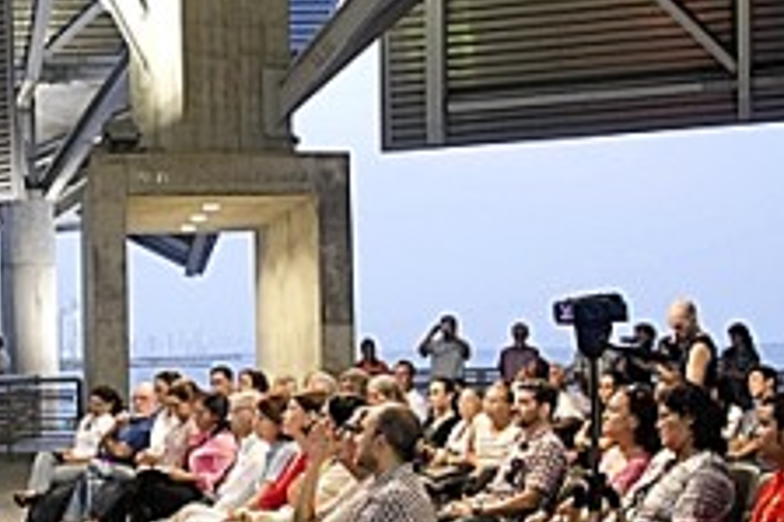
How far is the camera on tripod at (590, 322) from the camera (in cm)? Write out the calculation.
Opposite edges: (552, 317), (628, 317)
Actual size ~ 17.9 cm
Size in pixels = 628 - 552 = 76 px
Focal length ~ 1650 px
Distance = focal length * actual size / size in pixels = 1650 * 17.9 / 76 = 388.6 cm
